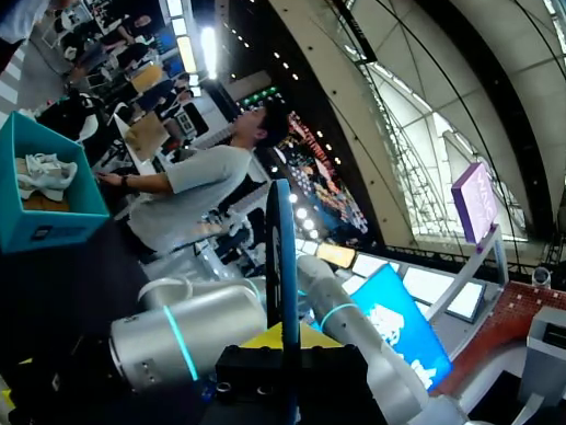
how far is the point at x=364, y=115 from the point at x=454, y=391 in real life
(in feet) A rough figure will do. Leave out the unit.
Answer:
21
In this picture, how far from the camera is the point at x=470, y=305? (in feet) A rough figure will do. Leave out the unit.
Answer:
6
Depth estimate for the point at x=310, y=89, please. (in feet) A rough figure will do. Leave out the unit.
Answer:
20
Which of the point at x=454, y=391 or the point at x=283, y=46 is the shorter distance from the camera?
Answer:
point at x=454, y=391
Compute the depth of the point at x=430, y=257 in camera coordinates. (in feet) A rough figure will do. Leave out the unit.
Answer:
14
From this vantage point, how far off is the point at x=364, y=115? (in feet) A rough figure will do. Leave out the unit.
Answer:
19
